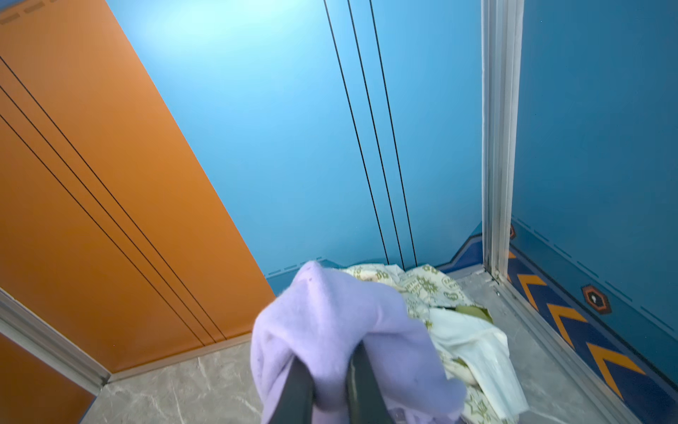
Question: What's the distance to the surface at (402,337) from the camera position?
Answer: 101mm

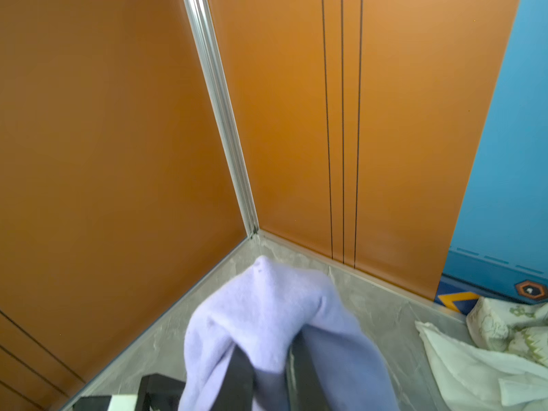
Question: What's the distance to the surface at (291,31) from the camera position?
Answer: 479mm

